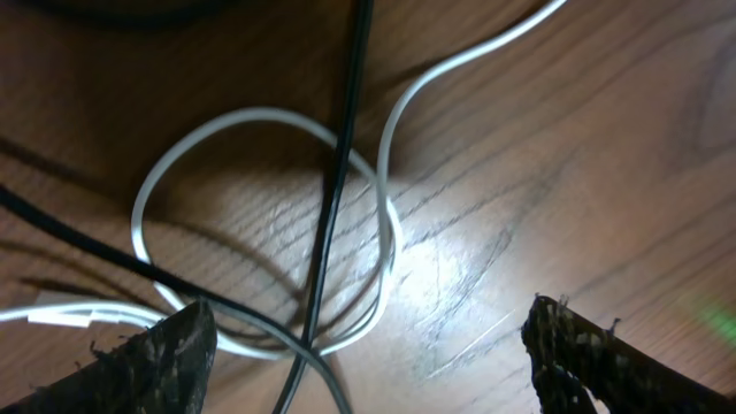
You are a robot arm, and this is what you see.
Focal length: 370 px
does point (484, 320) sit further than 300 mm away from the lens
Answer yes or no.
No.

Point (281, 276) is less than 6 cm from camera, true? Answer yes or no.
No.

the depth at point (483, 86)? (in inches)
5.1 in.

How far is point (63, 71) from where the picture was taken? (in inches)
4.4 in.

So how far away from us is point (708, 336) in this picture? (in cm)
18.3 cm.

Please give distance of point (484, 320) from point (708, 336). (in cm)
12.1 cm.

